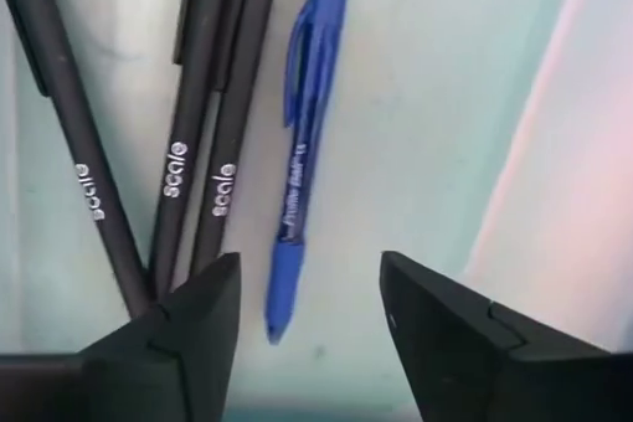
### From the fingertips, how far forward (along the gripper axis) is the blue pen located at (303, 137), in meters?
0.03

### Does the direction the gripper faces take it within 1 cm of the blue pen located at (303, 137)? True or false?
false

